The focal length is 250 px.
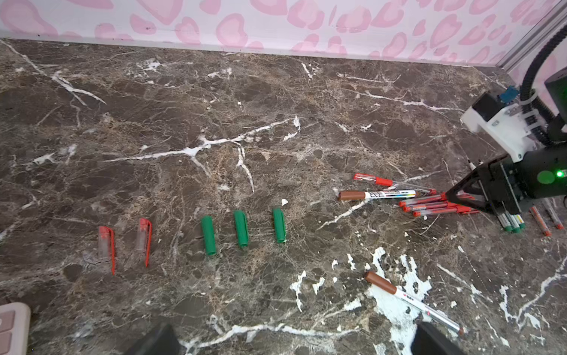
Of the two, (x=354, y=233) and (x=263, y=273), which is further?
(x=354, y=233)

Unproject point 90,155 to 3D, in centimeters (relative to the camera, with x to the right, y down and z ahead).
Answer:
(-23.7, -2.4, 32.0)

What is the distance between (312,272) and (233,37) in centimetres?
42.1

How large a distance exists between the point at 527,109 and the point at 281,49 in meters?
0.405

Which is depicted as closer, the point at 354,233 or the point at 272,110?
the point at 354,233

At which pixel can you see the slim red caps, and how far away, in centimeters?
[106,244], 27.4 centimeters

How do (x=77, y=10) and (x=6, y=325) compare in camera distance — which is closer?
(x=6, y=325)

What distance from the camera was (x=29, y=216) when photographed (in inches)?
10.77

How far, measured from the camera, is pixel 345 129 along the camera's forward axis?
0.445 m

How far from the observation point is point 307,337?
0.895 ft

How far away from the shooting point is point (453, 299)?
334 millimetres

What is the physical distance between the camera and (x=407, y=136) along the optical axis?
473 millimetres

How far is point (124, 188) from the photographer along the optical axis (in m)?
0.310

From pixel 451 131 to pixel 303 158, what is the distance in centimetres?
34.3

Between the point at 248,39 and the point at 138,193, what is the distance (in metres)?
0.345

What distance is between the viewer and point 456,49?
65.1 centimetres

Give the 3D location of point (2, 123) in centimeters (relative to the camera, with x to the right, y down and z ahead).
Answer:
(-33.4, -5.9, 31.5)

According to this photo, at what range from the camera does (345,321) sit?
28.9 centimetres
